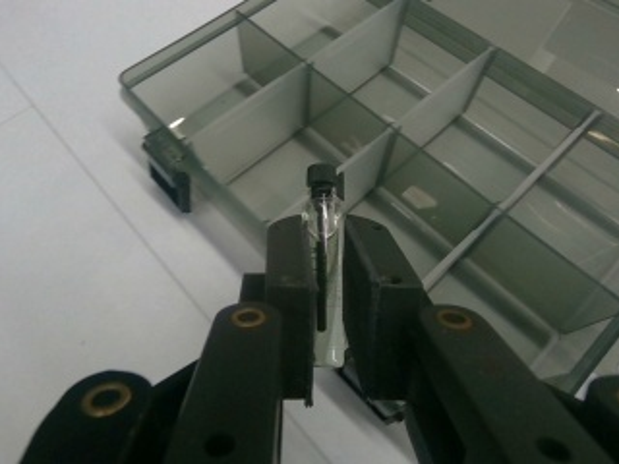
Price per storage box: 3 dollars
Query: is the vial @ column 322, row 240 closer than 0.044 m to the camera
Format: JSON
Result: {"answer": false}
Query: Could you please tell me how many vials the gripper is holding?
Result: Just one
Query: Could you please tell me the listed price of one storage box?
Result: 3 dollars
Query: Length of the straight line joining the vial @ column 322, row 240 and the spot at column 592, row 74 in m? Format: JSON
Result: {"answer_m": 0.222}
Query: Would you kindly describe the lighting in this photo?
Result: Rather dim and muted
Query: How far do you reckon the spot at column 457, row 171 is from the spot at column 55, row 366 in m? Format: JSON
Result: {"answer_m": 0.194}
Query: How far is the spot at column 233, row 314 to the compartment box @ column 552, row 281 in m? Format: JSON
Result: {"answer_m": 0.128}
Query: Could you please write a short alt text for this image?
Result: A black gripper holds a small clear vial with a black cap beside a transparent compartment box.
